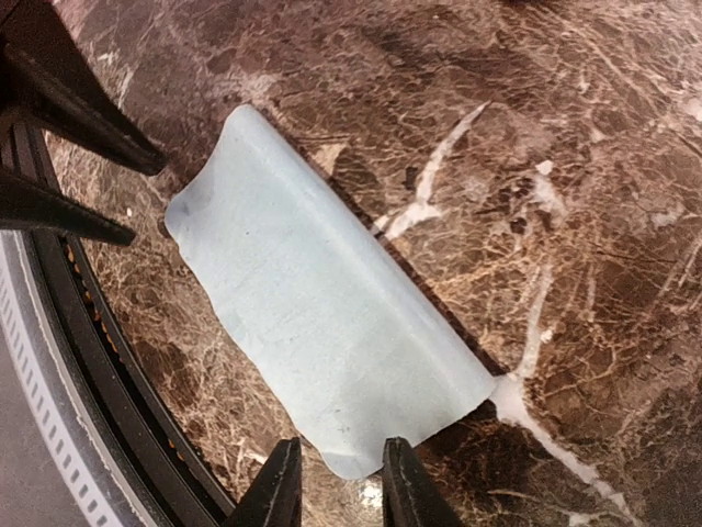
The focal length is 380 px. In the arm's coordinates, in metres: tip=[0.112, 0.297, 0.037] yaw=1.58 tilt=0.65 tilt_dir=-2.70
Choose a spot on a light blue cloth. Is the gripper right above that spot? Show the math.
Light blue cloth: pixel (359, 357)
Spot straight below the gripper: (366, 428)
Error right in the picture ≈ -0.002 m
Error up in the picture ≈ 0.025 m
Picture right, in the arm's axes = (cos(yaw), sin(yaw)) = (cos(1.58), sin(1.58)) = (-0.009, 1.000)
Picture up, in the arm's axes = (-sin(yaw), cos(yaw)) = (-1.000, -0.009)
Move = error right × picture right + error up × picture up = -0.002 × (-0.009, 1.000) + 0.025 × (-1.000, -0.009) = (-0.025, -0.002) m
Target = tip + move = (0.112, 0.297) + (-0.025, -0.002) = (0.087, 0.295) m
Distance to move = √((-0.025)² + (-0.002)²) = 0.025 m
Lined up (within 0.02 m)? 0.025 ≥ 0.02, so no
